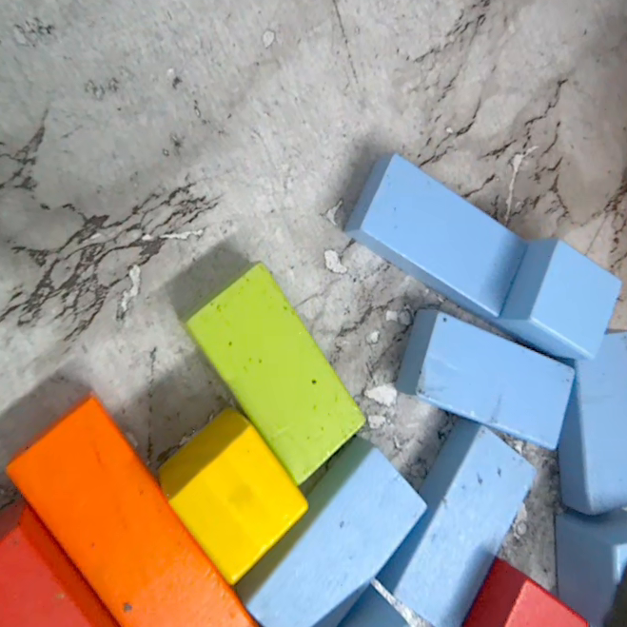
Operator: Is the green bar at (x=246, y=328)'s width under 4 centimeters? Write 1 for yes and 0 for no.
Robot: 1
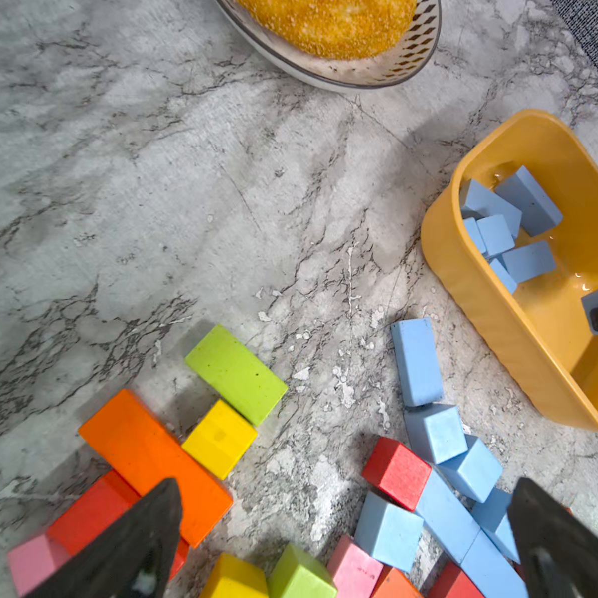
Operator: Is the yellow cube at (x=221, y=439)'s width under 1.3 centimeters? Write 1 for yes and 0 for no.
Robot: 0
